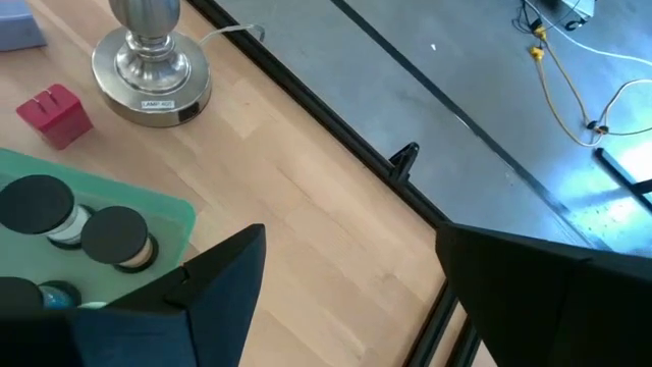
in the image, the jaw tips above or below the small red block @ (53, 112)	below
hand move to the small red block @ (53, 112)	27.4 cm to the left / 0.7 cm up / 22.4 cm forward
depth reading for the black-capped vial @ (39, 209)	25.0 cm
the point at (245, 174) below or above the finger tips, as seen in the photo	above
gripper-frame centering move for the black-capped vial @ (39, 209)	22.9 cm to the left / 5.1 cm down
